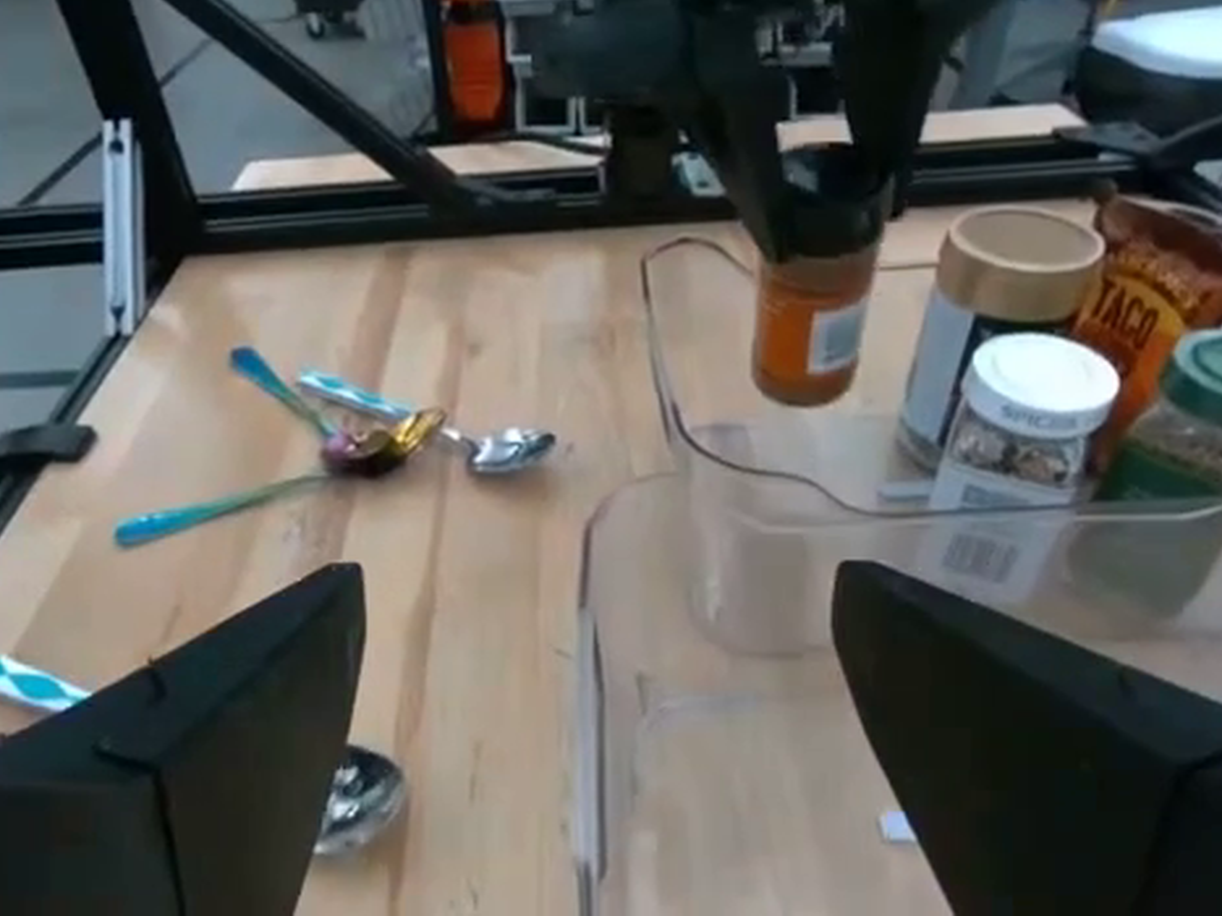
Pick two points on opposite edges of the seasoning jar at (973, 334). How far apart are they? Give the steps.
True size ≈ 12.0 cm
Edges: (903, 447), (1050, 212)
Size in pixels = √((1050 - 903)² + (447 - 212)²) = 277 px
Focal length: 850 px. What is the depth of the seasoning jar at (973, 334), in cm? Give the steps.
Distance = focal length × true size / size in pixels = 850 × 12.0 / 277 = 36.8 cm
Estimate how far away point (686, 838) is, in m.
0.285
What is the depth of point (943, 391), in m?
0.380
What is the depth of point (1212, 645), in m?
0.323
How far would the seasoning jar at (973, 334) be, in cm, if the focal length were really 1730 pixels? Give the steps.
Distance = focal length × true size / size in pixels = 1730 × 12.0 / 277 = 74.9 cm
